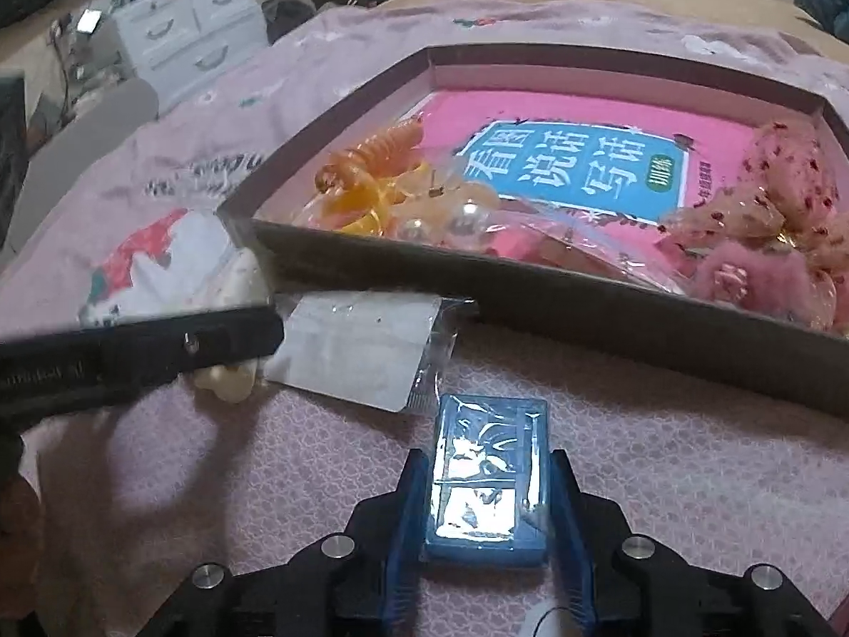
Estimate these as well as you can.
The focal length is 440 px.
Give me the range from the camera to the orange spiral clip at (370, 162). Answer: About 7.5 inches
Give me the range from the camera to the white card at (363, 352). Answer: About 5.5 inches
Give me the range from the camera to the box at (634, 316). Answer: About 4.8 inches
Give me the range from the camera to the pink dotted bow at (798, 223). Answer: About 5.5 inches
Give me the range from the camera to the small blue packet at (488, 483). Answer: About 3.9 inches
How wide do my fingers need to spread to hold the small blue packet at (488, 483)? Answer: About 1.1 inches
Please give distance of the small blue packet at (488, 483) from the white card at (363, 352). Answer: About 2.6 inches
